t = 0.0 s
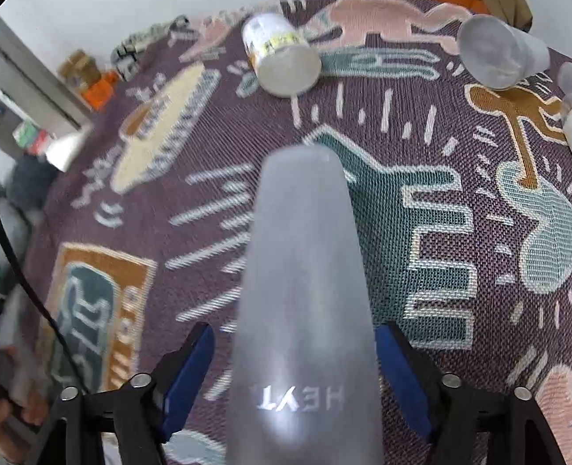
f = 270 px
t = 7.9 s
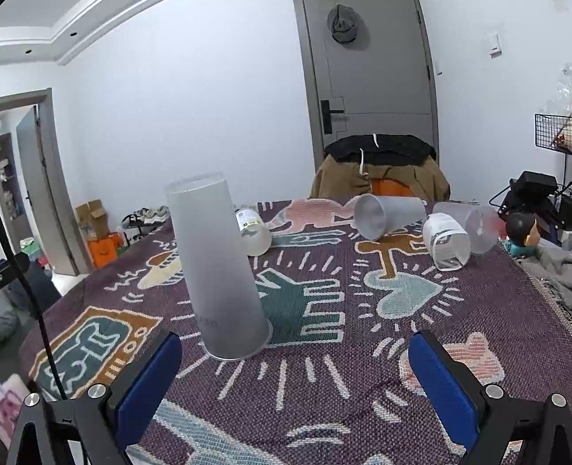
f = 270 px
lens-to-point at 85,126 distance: 195.5 cm
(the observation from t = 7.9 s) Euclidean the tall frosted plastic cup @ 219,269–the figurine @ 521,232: 44.5 cm
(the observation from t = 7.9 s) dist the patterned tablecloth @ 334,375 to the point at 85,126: 289.5 cm
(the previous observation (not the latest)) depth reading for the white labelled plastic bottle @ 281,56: 20.7 cm
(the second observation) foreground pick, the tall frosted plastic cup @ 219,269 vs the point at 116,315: the tall frosted plastic cup @ 219,269
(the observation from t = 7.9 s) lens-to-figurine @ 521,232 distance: 31.4 cm
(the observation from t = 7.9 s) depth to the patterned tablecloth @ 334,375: 22.6 cm
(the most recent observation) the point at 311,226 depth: 59.6 cm
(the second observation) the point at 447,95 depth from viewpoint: 130.0 cm
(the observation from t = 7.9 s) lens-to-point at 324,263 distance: 43.0 cm
